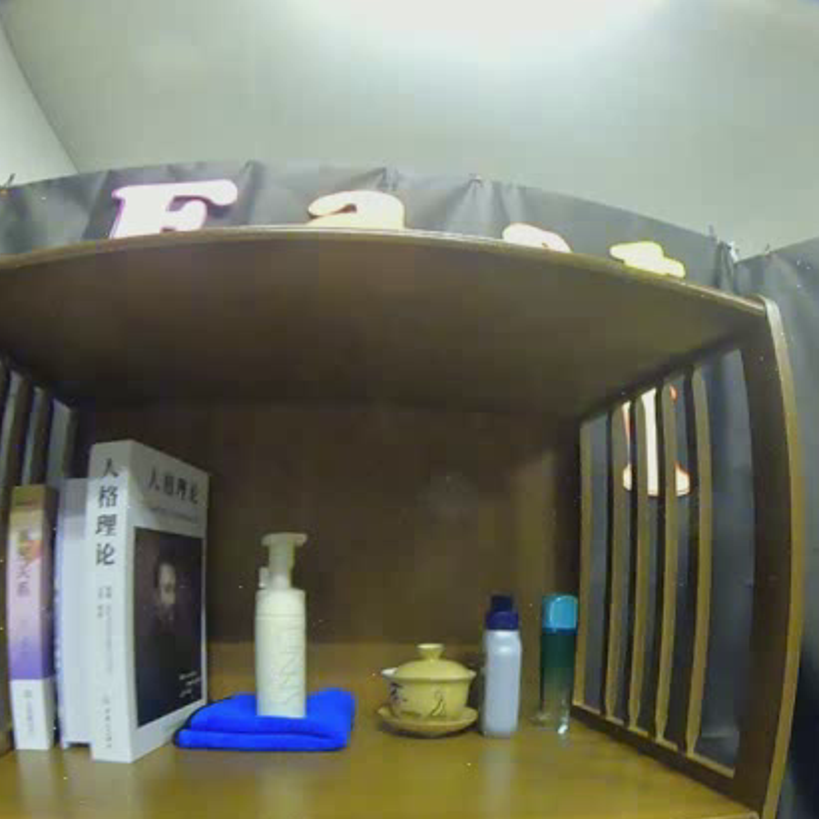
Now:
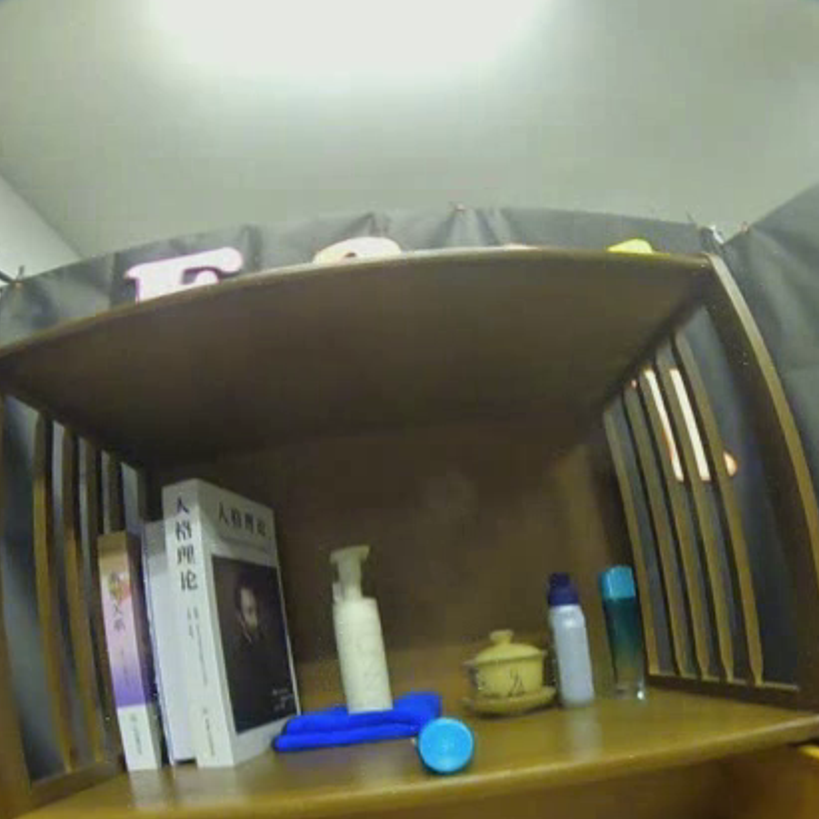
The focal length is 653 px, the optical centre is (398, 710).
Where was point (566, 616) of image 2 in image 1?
[502, 642]
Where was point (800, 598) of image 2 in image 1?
[761, 684]
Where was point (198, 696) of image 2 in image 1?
[100, 684]
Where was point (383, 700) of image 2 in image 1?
[296, 703]
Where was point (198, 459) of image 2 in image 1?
[139, 405]
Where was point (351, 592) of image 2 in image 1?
[280, 581]
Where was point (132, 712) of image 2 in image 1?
[27, 687]
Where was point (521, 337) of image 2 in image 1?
[527, 339]
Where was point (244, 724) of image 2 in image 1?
[145, 716]
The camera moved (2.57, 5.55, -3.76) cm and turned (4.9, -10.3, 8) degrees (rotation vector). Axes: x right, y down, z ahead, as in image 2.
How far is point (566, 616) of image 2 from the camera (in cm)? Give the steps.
Match in image 1: (502, 642)
Lens distortion: too large to triangulate
Depth by eye ≈ 56.1 cm
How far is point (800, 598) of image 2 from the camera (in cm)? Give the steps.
Match in image 1: (761, 684)
Lens distortion: too large to triangulate
Depth by eye ≈ 34.8 cm
